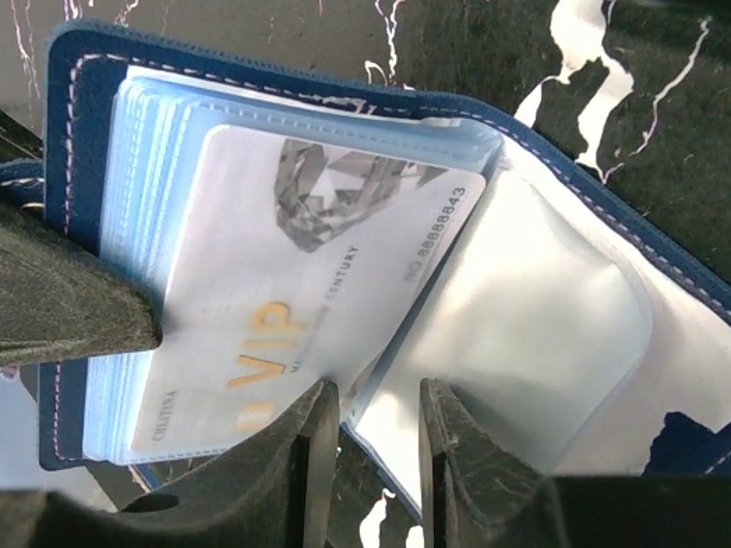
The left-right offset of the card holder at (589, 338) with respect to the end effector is 1.7 inches to the right.
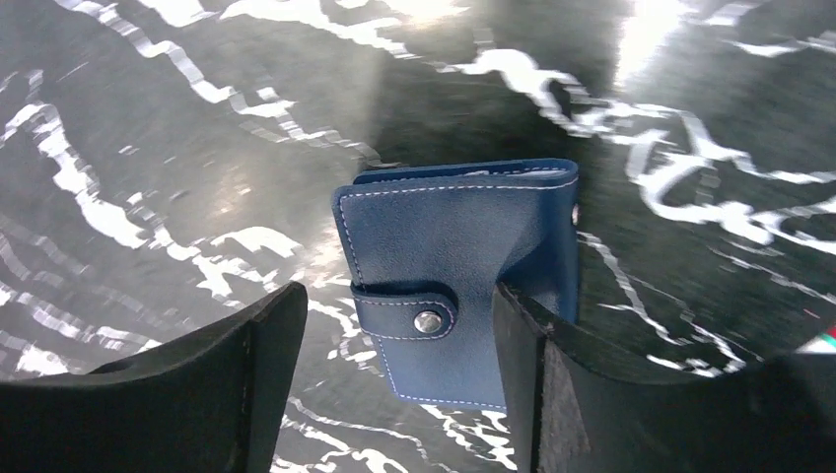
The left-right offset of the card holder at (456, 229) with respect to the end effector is 0.8 inches to the right.
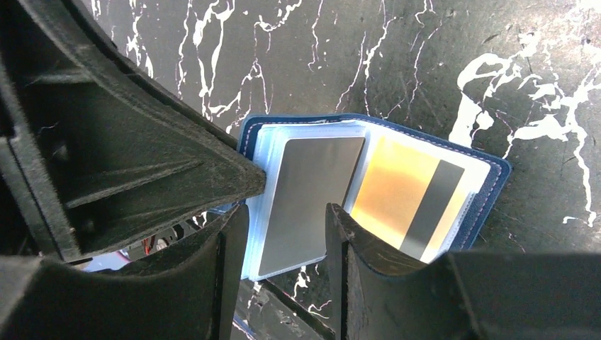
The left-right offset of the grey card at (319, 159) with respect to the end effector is 0.7 inches to the right.
